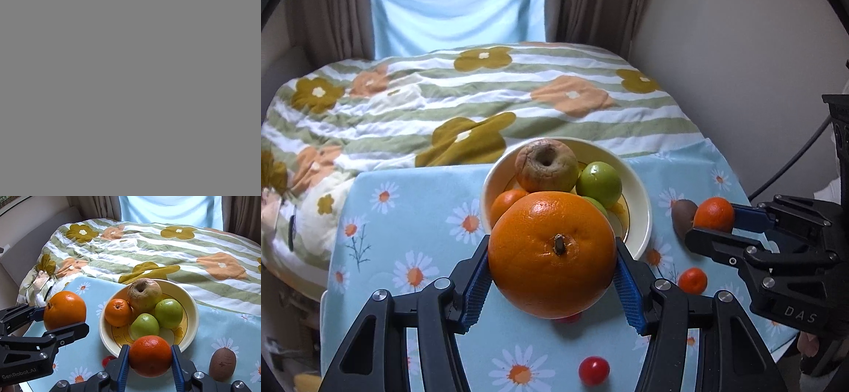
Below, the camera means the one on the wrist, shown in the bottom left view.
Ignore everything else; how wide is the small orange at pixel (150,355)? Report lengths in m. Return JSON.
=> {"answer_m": 0.03}
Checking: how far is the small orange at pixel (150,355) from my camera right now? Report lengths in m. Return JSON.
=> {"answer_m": 0.10}
